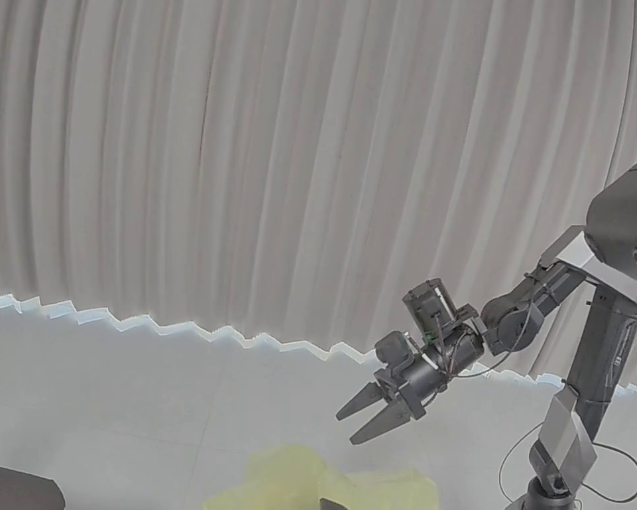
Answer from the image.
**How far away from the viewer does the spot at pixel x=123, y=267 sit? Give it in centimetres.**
~144.8 centimetres

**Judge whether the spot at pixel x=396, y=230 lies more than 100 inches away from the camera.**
nope

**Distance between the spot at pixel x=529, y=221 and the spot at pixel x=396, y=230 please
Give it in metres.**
~0.603 metres

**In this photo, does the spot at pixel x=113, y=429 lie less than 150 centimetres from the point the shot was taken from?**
yep

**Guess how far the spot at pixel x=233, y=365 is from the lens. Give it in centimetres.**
~137.9 centimetres

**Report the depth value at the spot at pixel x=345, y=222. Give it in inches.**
~57.0 inches

